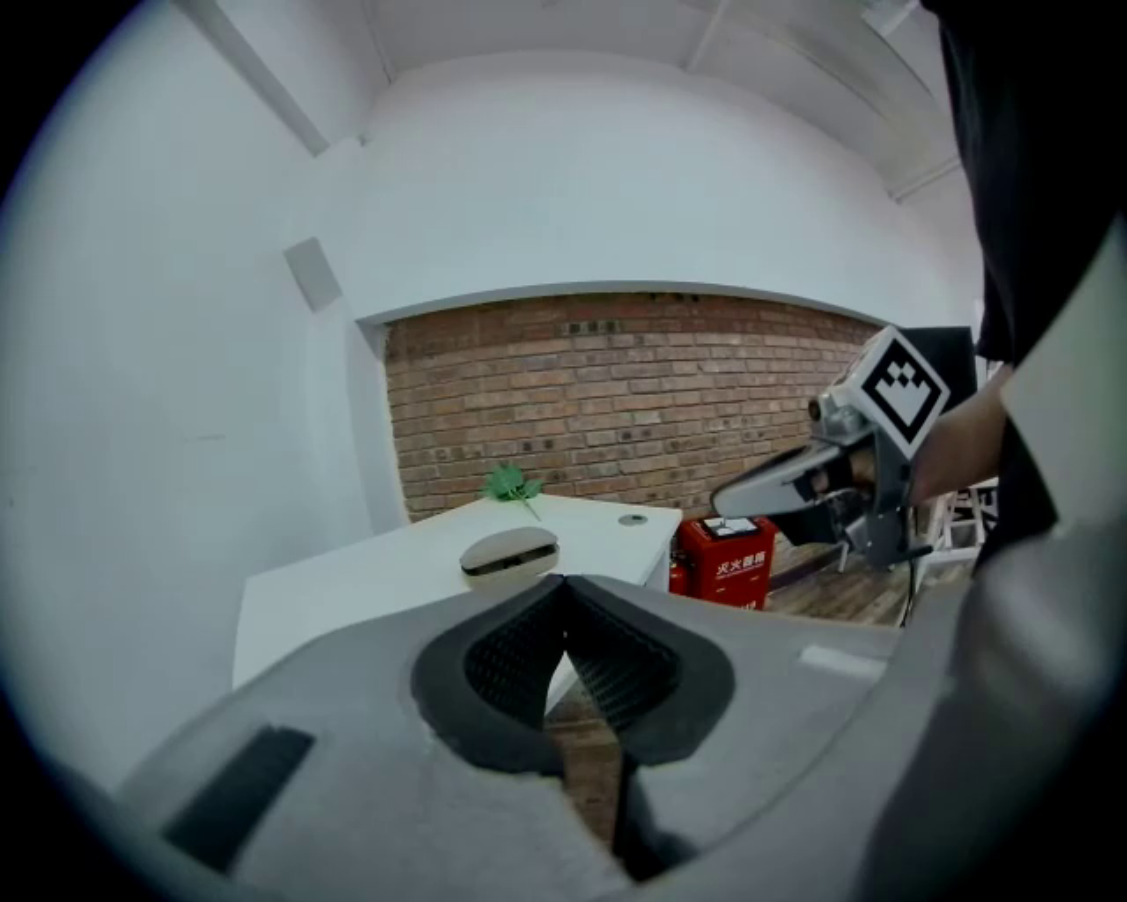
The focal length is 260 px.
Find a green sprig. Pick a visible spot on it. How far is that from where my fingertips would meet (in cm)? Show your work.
Where the fingertips would meet: at (582, 569), depth ≈ 11.0 cm
Green sprig: at (513, 481), depth ≈ 81.1 cm
Ahead = object depth - fingertip depth = 81.1 - 11.0 = 70.1 cm
Right of the fingertips ≈ -16.7 cm
Down from the fingertips ≈ 5.4 cm
Distance = √(ahead² + right² + down²) = √(70.1² + (-16.7)² + 5.4²) = 72.3 cm
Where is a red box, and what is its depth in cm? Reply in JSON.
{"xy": [722, 559], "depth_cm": 83.7}
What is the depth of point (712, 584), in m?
0.848
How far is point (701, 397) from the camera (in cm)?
98.0
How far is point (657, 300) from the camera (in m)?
0.935
